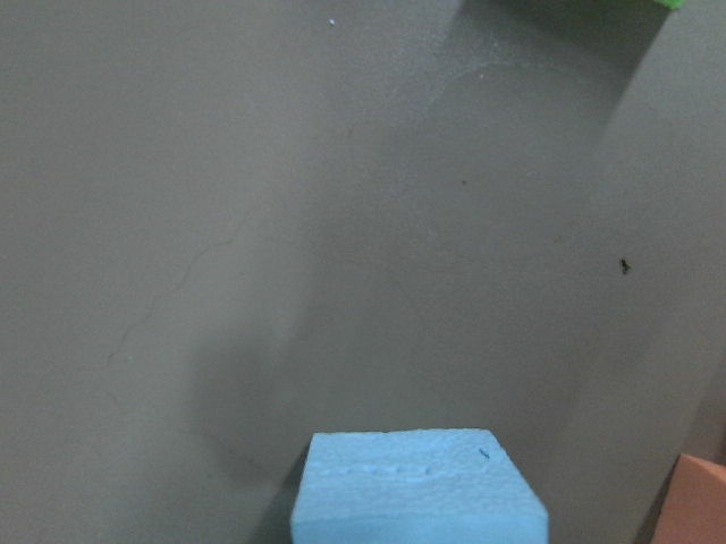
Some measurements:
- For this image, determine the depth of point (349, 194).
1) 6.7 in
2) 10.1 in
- 1) 6.7 in
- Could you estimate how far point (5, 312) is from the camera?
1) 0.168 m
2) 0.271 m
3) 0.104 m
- 1) 0.168 m
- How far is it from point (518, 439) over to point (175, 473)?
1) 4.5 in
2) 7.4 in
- 1) 4.5 in
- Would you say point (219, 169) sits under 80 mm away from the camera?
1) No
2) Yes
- 1) No
